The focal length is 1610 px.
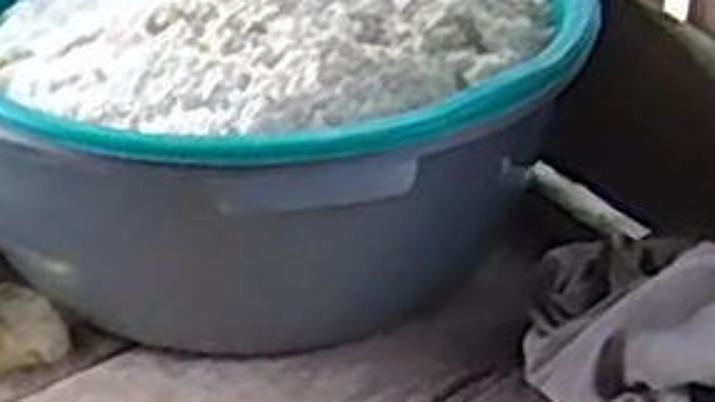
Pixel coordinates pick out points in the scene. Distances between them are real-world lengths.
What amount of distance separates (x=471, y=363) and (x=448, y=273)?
73 mm

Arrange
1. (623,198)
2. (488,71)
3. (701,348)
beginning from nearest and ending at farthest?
(701,348), (488,71), (623,198)

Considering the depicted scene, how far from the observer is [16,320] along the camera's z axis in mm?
996

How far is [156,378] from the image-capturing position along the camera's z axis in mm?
974

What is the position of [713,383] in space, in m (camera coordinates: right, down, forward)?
(0.189, 0.097, 0.838)

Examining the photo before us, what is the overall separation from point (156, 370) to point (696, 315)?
1.084 ft

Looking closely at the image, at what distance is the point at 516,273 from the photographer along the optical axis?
1055 mm

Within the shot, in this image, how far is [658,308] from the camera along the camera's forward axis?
857 millimetres

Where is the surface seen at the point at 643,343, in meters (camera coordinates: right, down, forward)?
(0.153, 0.076, 0.848)

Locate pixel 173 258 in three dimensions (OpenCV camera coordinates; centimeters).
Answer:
(-10.2, 3.2, 90.6)

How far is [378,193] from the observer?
2.823ft

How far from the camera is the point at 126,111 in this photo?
0.891m

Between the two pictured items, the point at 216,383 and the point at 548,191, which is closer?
the point at 216,383

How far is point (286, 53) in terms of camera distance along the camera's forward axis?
0.908 m

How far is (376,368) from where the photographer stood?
0.968 m

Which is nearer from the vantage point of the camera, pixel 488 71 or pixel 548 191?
pixel 488 71

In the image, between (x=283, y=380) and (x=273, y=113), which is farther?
(x=283, y=380)

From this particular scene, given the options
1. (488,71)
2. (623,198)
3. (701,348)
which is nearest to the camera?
(701,348)

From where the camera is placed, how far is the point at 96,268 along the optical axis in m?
0.942

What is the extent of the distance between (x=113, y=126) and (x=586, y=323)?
0.903 feet

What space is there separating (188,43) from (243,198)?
124 millimetres

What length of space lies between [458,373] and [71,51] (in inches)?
11.57

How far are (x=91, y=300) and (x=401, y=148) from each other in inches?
9.53
